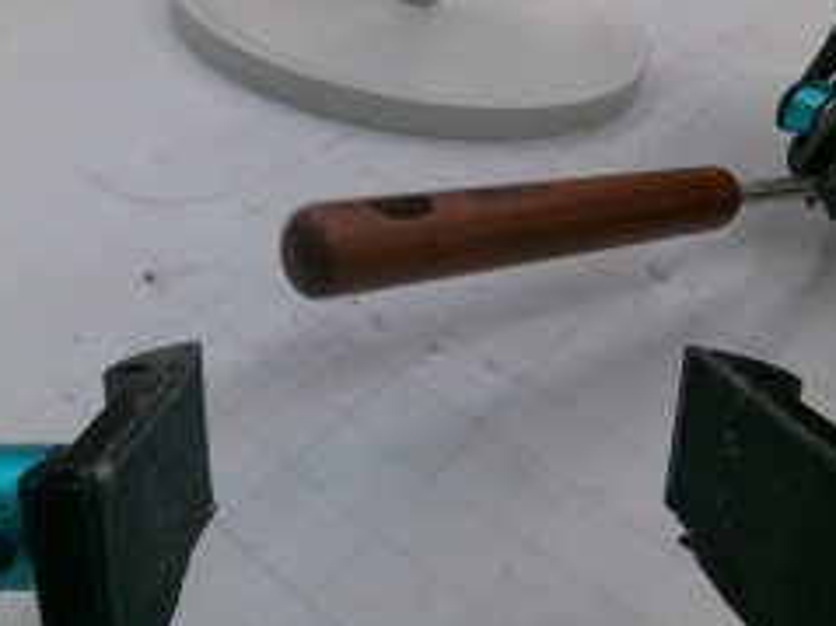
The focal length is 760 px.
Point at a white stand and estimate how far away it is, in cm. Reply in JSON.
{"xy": [508, 57], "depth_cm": 30.3}
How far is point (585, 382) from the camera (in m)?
0.190
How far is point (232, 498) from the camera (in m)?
0.153
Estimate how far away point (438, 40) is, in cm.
30.4
